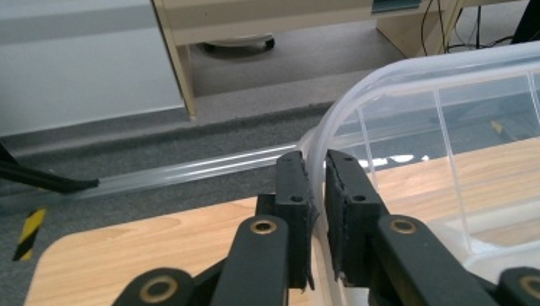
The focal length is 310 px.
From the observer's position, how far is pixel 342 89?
57.36 inches

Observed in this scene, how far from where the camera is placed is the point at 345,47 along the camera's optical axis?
171.6 centimetres

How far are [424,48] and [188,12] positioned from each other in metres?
1.048

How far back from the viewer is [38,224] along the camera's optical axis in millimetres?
1032

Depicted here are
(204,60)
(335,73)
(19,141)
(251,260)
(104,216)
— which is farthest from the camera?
(204,60)

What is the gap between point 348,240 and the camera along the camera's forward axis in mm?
80

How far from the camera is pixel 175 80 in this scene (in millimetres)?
1216

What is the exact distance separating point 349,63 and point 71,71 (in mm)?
1220

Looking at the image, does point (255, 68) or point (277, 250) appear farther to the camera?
point (255, 68)

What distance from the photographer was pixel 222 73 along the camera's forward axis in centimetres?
158.9

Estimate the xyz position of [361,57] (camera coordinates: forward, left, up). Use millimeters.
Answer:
(1639, -482, 503)

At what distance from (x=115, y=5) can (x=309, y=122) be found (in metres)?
0.802

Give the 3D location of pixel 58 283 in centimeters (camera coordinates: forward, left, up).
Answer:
(28.2, 18.8, -11.6)

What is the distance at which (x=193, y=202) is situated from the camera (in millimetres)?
1077

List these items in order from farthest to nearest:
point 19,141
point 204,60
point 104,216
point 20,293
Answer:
point 204,60, point 19,141, point 104,216, point 20,293

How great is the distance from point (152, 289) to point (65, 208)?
1221 mm

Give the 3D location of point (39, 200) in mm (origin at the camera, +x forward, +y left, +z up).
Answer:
(1096, 790, -165)

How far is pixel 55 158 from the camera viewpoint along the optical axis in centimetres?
124.8

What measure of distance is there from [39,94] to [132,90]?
12.22 inches

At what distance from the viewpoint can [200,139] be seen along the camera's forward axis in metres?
1.286

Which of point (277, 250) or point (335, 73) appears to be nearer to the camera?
point (277, 250)

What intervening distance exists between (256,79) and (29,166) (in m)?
1.004

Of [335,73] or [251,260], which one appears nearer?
[251,260]
